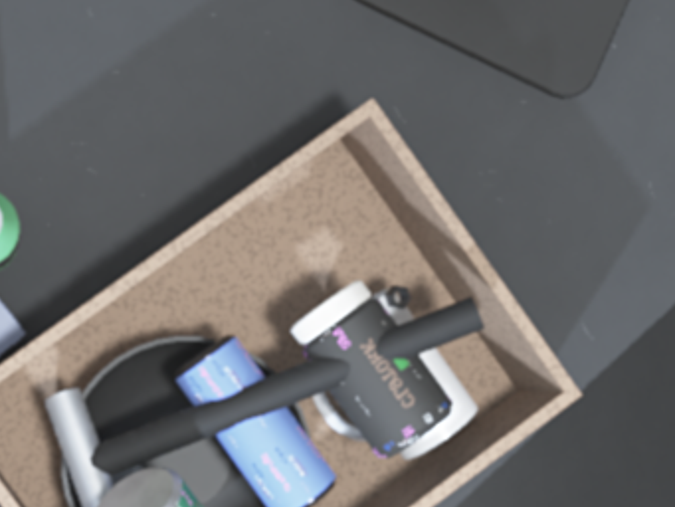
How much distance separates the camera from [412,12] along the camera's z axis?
54.80 inches

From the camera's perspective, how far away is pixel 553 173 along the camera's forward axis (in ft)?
4.639

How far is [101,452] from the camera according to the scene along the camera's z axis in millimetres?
1237

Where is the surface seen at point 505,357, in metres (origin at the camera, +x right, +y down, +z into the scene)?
(0.129, 0.080, 1.361)

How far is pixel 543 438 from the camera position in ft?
7.398

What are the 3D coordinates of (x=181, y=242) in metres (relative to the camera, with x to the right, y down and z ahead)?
(-0.109, -0.008, 1.235)

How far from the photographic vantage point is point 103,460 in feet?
4.054

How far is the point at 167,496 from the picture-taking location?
1.173 meters

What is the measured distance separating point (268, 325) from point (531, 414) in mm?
218

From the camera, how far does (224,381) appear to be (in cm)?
124.0

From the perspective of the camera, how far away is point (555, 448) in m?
2.257

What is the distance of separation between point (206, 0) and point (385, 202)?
20.8 cm

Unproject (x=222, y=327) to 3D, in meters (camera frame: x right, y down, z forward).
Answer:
(-0.088, 0.057, 1.354)

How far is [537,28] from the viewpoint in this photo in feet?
4.624
